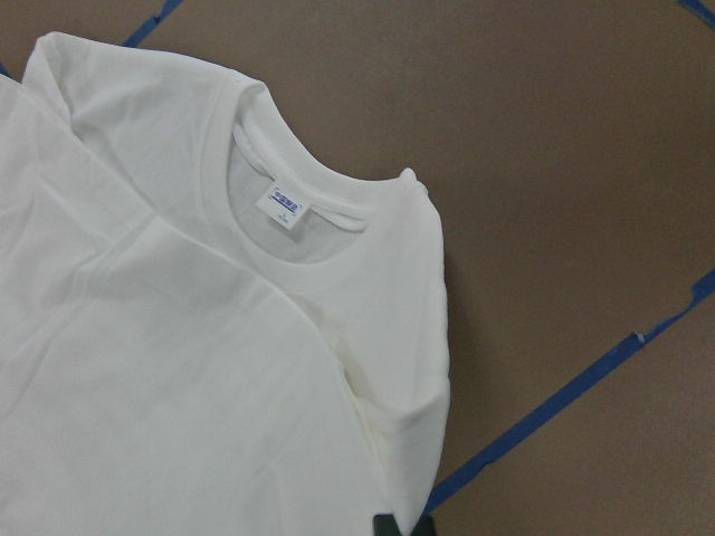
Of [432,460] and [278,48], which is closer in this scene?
[432,460]

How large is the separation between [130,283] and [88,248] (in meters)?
0.04

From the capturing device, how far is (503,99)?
1.105 ft

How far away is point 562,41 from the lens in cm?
33.2

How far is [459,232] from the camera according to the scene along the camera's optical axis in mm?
336

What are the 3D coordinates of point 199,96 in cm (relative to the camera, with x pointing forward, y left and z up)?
(37.2, 11.5, 12.2)

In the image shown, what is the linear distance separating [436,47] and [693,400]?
0.892 feet

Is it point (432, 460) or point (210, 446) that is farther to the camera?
point (210, 446)

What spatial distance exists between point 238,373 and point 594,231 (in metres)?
0.24

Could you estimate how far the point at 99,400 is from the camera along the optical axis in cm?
34.8

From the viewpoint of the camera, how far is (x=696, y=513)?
0.969 feet

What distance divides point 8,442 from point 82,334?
98 millimetres

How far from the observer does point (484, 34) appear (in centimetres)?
34.3

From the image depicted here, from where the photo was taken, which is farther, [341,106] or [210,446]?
[341,106]

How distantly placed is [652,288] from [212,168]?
11.36 inches

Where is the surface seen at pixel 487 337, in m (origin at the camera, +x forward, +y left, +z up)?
(0.326, -0.081, -0.045)

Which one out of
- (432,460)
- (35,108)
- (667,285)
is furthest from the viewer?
(35,108)

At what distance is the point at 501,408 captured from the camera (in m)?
0.32

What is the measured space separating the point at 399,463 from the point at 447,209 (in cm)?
19.8

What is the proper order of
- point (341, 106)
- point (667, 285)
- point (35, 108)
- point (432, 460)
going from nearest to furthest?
point (432, 460)
point (667, 285)
point (341, 106)
point (35, 108)

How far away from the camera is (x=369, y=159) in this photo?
0.35 meters

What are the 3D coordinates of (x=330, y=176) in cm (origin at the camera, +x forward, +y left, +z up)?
(35.2, 2.0, 6.1)

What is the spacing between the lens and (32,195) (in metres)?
0.37
